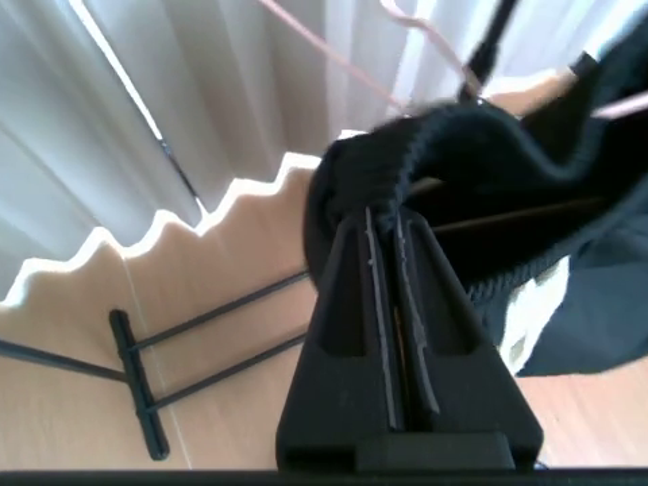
Give me the range from the camera to pixel 234,147. Measure in cm.
Answer:
119.0
What's the depth of pixel 211,326 in this frame in cm?
Answer:
127.4
farther from camera: pixel 276,227 than pixel 216,124? Yes or no?
Answer:
yes
Pixel 83,331 to pixel 216,124, how far in cm?
Answer:
70.7
